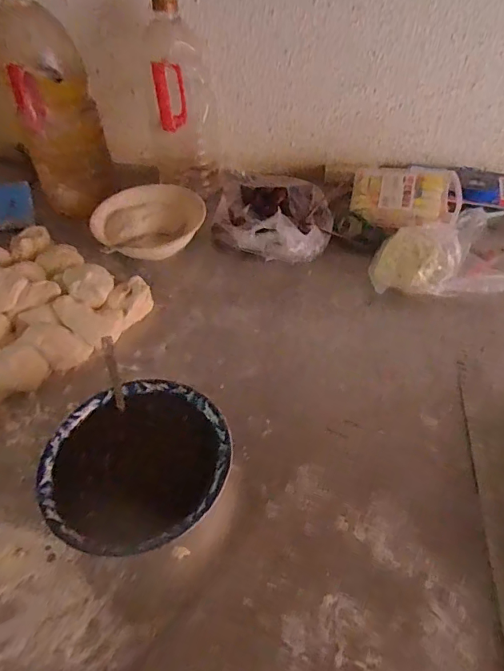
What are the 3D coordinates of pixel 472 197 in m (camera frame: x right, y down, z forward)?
(0.371, -0.233, 0.750)

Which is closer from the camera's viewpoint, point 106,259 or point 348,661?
point 348,661

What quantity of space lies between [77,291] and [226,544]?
38.0 centimetres

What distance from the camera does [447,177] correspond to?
29.03 inches

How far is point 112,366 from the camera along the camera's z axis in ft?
1.642

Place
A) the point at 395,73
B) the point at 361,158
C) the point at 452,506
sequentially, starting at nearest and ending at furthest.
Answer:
the point at 452,506 → the point at 395,73 → the point at 361,158

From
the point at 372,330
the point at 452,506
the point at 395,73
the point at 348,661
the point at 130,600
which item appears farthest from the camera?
the point at 395,73

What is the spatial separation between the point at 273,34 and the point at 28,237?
0.496m

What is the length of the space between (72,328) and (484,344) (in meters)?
0.532

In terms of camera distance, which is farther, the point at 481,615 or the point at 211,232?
the point at 211,232

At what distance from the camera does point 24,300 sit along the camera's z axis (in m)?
0.616

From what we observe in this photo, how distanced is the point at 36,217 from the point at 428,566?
77.0 cm

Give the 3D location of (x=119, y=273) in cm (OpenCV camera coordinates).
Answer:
(-20.5, -9.7, 72.4)

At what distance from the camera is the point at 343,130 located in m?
0.810

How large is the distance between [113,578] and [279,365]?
285 millimetres

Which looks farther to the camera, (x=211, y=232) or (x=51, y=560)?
(x=211, y=232)

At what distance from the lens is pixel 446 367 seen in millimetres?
564

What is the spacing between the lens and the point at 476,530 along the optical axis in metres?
0.430

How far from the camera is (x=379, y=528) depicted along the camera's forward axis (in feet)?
1.431

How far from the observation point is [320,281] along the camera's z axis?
2.209ft

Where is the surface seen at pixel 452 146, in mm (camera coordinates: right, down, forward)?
(361, -340, 802)

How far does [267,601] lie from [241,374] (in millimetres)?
247

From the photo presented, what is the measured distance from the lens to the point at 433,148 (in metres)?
0.811
